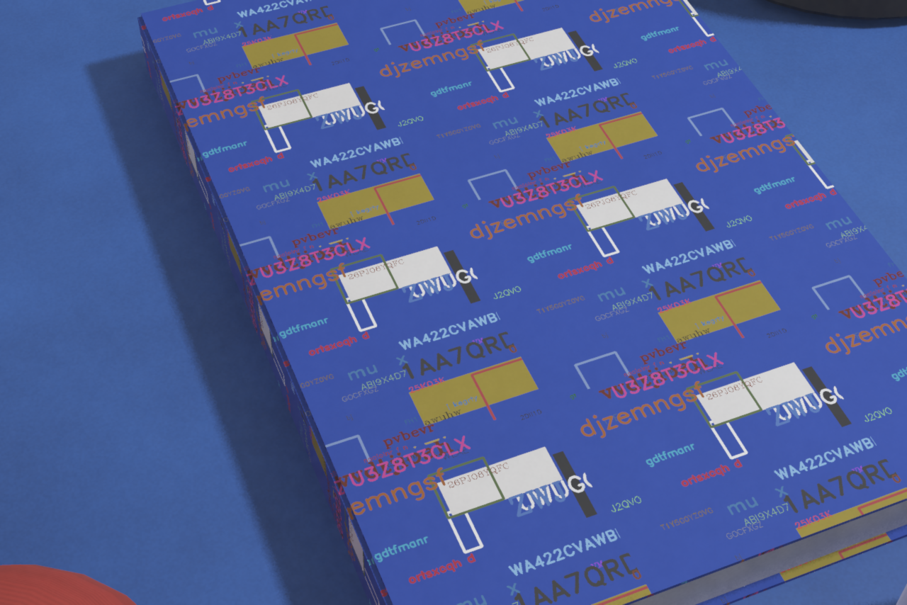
Is the surface at (753, 463) nearer the camera than the surface at (220, 80) is?
Yes.
What is the Euclidean distance between the surface at (753, 463) and the surface at (220, 80), in centimeters? A rough figure will do.
16
please estimate depth for the surface at (746, 332)
Answer in centimeters. A rough figure will do.
31
How far does the camera sit from the surface at (591, 322), in centimeters? A rough figure will do.
31
